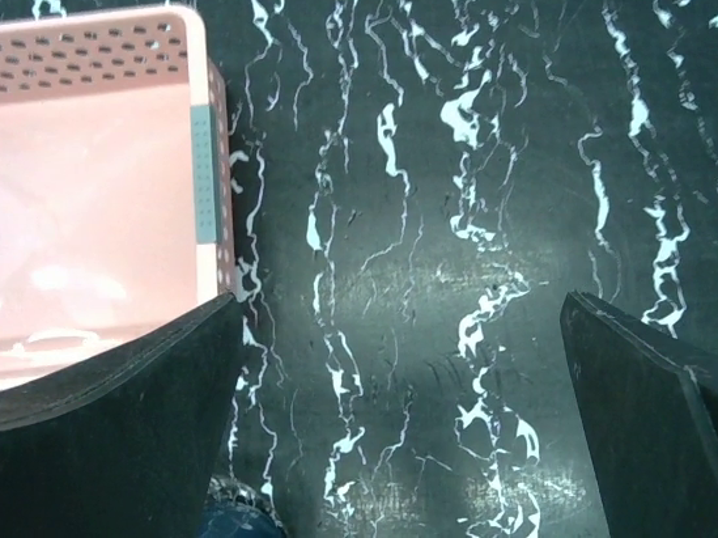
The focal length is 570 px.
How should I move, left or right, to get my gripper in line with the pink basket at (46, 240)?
Left.
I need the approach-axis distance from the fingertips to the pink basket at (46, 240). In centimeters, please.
About 16.4 centimeters.
